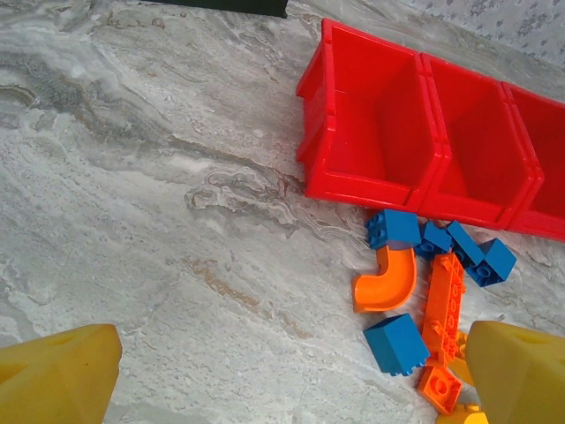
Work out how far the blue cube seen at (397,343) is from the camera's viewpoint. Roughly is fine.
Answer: 11 inches
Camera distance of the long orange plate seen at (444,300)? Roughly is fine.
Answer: 13 inches
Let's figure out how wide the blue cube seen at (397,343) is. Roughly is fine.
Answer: 2 inches
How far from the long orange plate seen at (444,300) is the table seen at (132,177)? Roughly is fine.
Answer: 12 inches
